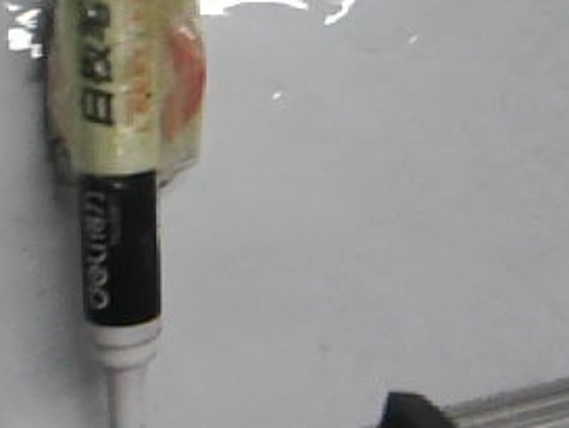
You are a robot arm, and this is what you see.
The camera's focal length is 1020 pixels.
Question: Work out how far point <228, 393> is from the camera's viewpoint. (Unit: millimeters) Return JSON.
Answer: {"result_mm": 219}

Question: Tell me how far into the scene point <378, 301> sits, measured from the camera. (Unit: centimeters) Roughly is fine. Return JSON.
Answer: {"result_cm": 23}

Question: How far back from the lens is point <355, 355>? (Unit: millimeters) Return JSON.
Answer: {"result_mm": 227}

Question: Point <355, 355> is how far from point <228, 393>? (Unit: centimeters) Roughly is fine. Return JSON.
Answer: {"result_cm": 3}

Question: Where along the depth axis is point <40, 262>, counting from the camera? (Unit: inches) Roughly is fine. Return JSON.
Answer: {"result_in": 8}

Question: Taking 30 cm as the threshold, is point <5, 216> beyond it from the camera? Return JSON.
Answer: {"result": false}

